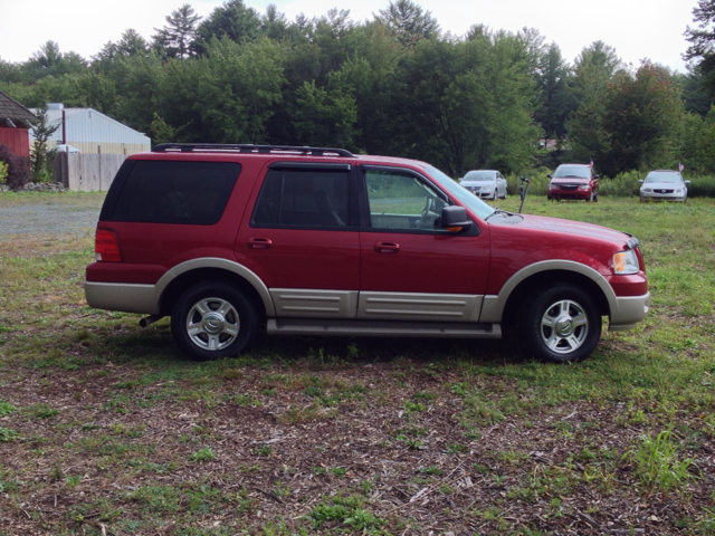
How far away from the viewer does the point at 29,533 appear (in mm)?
3438

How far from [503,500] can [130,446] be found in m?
2.27

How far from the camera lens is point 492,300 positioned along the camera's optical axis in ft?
20.2

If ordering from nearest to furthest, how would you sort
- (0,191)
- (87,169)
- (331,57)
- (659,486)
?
(659,486) → (0,191) → (87,169) → (331,57)

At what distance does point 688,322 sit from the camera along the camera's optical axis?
791 cm

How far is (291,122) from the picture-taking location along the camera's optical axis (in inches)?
2325

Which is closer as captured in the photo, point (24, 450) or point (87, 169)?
point (24, 450)

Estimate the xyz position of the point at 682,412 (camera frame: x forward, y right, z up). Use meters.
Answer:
(4.99, 2.24, -1.00)

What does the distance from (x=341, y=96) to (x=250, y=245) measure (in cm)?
5273

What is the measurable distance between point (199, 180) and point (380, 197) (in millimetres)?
1601

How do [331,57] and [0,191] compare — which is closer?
[0,191]

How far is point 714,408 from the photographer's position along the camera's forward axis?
5059mm

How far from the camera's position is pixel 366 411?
511cm

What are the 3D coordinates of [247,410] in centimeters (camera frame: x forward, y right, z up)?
(512, -78, -101)

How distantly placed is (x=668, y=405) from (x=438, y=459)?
6.25 ft

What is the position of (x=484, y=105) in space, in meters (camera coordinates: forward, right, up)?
(54.66, 9.57, 12.26)

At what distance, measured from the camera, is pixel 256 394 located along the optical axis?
17.9 ft

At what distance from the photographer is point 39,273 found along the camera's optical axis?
35.1 feet

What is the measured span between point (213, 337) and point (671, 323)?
4.91m

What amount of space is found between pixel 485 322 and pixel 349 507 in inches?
115

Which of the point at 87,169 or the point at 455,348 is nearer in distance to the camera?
the point at 455,348

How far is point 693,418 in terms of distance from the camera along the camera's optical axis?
4879 mm

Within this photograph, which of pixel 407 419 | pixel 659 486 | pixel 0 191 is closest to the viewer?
pixel 659 486
